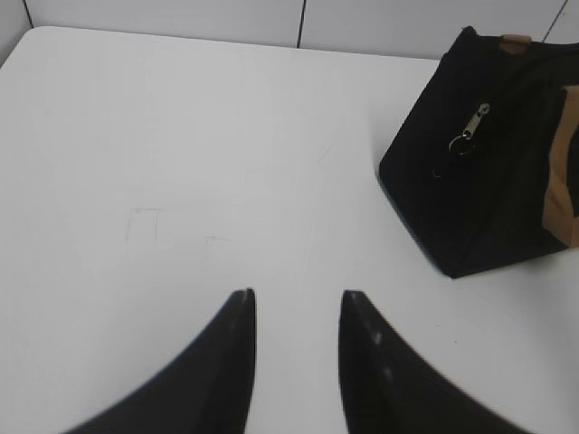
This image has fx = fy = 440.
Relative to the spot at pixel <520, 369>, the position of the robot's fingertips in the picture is higher.
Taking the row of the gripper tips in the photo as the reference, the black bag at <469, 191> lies above it.
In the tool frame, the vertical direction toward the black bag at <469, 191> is down.
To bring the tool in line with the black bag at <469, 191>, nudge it right.
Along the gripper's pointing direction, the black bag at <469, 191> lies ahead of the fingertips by 8.9 in.
